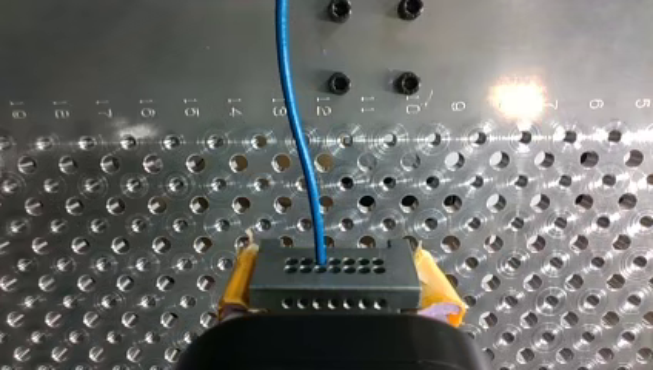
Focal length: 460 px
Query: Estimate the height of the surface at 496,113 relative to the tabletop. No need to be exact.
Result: ~0.00 meters.
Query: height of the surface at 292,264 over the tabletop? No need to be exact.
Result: ~0.10 meters.
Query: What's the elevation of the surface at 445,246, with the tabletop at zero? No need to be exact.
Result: ~0.00 meters.
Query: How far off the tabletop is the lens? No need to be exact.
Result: ~0.21 meters.
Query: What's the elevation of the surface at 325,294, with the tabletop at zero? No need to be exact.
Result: ~0.11 meters.
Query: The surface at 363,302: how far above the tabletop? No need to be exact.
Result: ~0.11 meters.
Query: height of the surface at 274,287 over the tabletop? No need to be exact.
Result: ~0.11 meters.
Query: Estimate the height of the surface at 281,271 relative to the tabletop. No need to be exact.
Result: ~0.10 meters.
